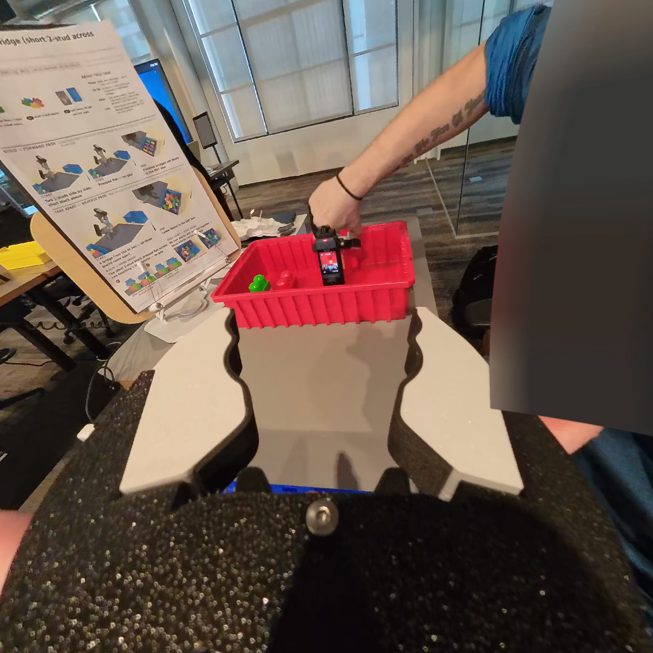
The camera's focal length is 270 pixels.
distance the yellow tray located at column 21, row 256 to point column 58, row 215 = 1615 millimetres
point column 8, row 333 vs the red block located at column 286, row 280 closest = the red block located at column 286, row 280
distance from camera to the stand located at column 106, row 159 = 506 millimetres
distance camera to the yellow tray located at column 21, row 256 = 1503 millimetres
lens-to-green block located at column 259, row 283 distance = 631 millimetres
3D distance between the red bin located at column 311, row 297 and the stand located at column 106, row 159 = 453 millimetres
closest to lens, the red bin located at column 311, row 297 or the grey table located at column 318, row 388 = the grey table
point column 351, row 225 depth estimate = 560 millimetres
